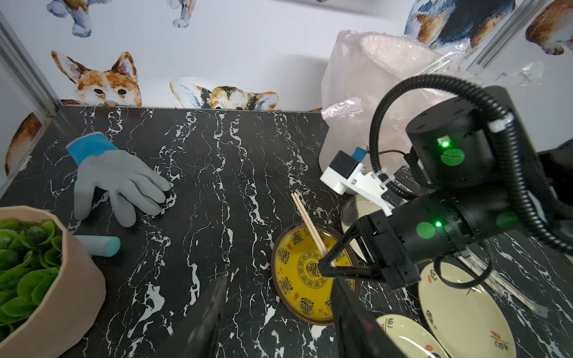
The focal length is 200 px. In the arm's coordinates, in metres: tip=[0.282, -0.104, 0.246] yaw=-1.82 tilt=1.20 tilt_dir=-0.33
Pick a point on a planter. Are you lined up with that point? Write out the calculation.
Planter: pixel (52, 279)
Where the gripper would land if it went straight down: (244, 337)
Offset right in the picture ≈ -0.186 m
Offset up in the picture ≈ 0.030 m
Picture right, in the arm's axes = (cos(yaw), sin(yaw)) = (cos(-1.82), sin(-1.82)) = (-0.247, -0.969)
Picture up, in the arm's axes = (-sin(yaw), cos(yaw)) = (0.969, -0.247)
Move = offset right * picture right + offset up * picture up = -0.186 * (-0.247, -0.969) + 0.030 * (0.969, -0.247) = (0.075, 0.173) m
Target = tip + move = (0.282, -0.104) + (0.075, 0.173) = (0.357, 0.069) m
Distance to move = sqrt(0.075^2 + 0.173^2) = 0.189 m
Lined up (within 0.02 m)? 0.189 >= 0.02, so no
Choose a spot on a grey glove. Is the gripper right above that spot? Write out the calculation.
Grey glove: pixel (121, 177)
Where the gripper would land if it went straight down: (244, 337)
Offset right in the picture ≈ -0.235 m
Offset up in the picture ≈ 0.203 m
Picture right, in the arm's axes = (cos(yaw), sin(yaw)) = (cos(-1.82), sin(-1.82)) = (-0.247, -0.969)
Picture up, in the arm's axes = (-sin(yaw), cos(yaw)) = (0.969, -0.247)
Move = offset right * picture right + offset up * picture up = -0.235 * (-0.247, -0.969) + 0.203 * (0.969, -0.247) = (0.255, 0.178) m
Target = tip + move = (0.282, -0.104) + (0.255, 0.178) = (0.537, 0.074) m
Distance to move = sqrt(0.255^2 + 0.178^2) = 0.311 m
Lined up (within 0.02 m)? 0.311 >= 0.02, so no
